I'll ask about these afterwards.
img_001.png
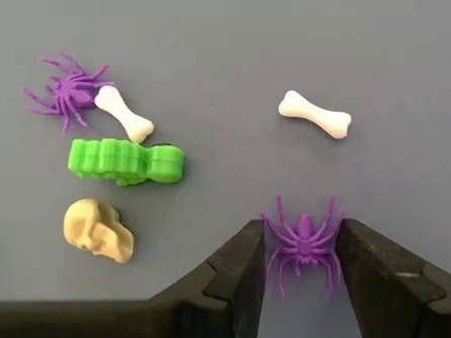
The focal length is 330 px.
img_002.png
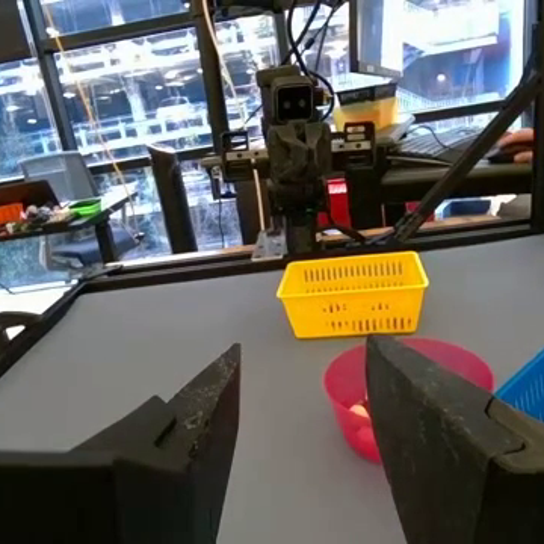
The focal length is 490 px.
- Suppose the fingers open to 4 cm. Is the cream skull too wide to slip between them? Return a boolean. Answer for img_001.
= false
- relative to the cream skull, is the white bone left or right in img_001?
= right
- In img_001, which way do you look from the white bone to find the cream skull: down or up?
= down
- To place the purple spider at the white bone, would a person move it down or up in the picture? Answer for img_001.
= up
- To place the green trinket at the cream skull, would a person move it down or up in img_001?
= down
